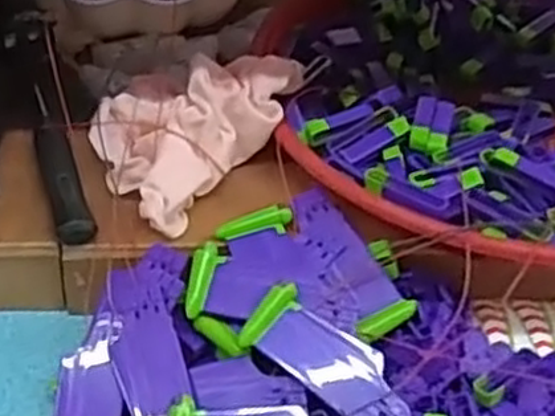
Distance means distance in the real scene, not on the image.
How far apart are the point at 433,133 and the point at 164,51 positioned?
193 mm

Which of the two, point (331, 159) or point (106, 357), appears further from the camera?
point (331, 159)

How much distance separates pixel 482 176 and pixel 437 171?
0.024m

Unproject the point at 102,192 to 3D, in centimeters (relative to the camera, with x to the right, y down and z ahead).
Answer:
(-10.3, -0.9, 51.6)

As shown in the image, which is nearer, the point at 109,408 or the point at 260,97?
the point at 109,408

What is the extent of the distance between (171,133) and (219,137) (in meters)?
0.028

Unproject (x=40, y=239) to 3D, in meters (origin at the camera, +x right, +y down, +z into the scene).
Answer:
(-0.135, 0.018, 0.494)

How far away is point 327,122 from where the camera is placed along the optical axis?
0.548m

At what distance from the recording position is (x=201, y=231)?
508 mm

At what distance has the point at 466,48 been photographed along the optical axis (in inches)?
24.52

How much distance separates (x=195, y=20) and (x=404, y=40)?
0.479 feet

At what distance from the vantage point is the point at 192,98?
52.2 centimetres

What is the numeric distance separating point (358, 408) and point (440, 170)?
141 millimetres

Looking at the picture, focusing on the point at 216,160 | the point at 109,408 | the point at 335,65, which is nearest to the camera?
the point at 109,408

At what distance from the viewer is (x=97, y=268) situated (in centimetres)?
49.6

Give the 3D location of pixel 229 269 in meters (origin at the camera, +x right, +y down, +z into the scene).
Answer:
(-0.027, 0.034, 0.494)

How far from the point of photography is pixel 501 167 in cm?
51.7

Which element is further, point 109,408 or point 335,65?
point 335,65

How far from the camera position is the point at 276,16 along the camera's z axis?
62.6 centimetres

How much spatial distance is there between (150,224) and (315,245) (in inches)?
3.66

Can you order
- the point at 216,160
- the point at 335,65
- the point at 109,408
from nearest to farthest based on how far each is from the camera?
1. the point at 109,408
2. the point at 216,160
3. the point at 335,65

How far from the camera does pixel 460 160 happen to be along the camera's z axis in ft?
1.696

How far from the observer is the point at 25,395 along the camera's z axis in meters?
0.489
